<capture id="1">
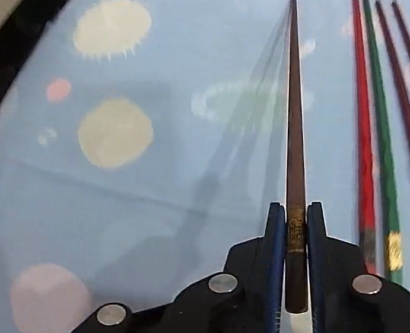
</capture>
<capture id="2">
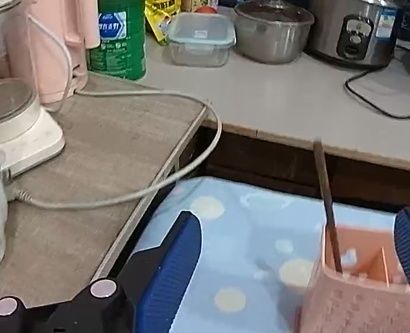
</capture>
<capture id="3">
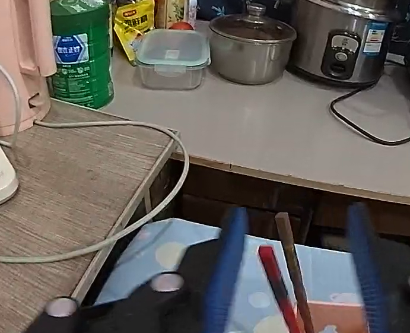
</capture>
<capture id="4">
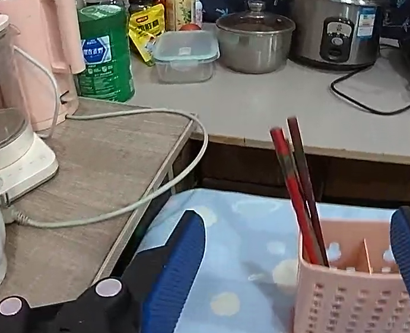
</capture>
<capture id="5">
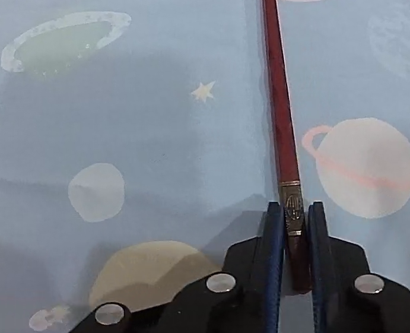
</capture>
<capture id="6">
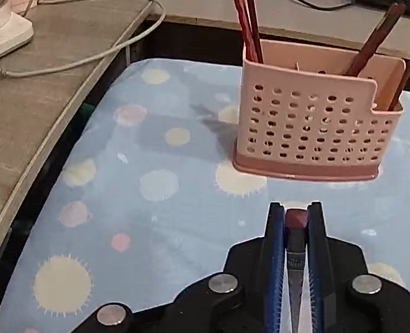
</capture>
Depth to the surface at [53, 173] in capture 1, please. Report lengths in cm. 20.7
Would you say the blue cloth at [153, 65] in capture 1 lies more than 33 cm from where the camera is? No
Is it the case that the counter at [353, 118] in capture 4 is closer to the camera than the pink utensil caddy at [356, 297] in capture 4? No
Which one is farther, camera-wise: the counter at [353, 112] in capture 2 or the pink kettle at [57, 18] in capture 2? counter
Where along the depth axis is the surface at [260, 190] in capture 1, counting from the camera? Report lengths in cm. 19.4
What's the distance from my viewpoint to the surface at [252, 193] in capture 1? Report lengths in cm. 19.4
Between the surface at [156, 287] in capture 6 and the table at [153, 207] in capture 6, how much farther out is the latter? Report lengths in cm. 6.4
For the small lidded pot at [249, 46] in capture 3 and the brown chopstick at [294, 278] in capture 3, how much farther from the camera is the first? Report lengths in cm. 47.2
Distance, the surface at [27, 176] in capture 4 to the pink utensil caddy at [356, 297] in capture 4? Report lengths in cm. 42.9
